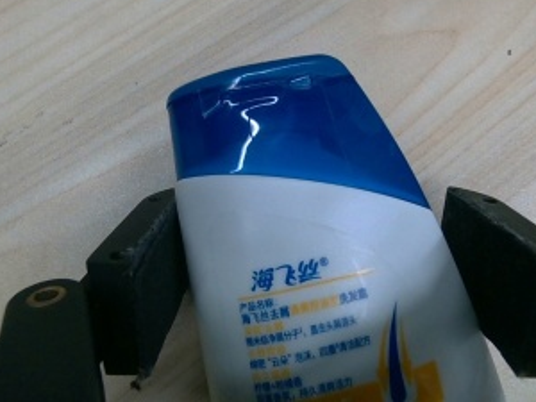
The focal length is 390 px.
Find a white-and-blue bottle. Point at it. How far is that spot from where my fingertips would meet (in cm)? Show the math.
Where the fingertips would meet: pixel (315, 213), depth: about 11.4 cm
White-and-blue bottle: pixel (297, 233), depth: about 7.2 cm
Forward = object depth - fingertip depth = 7.2 - 11.4 = -4.2 cm
Right of the fingertips: about -0.7 cm
Down from the fingertips: about 0.1 cm
Distance = sqrt(forward^2 + right^2 + down^2) = sqrt((-4.2)^2 + (-0.7)^2 + 0.1^2) = 4.3 cm
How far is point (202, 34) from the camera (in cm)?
11.7
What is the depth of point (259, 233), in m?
0.073
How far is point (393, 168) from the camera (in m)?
0.080
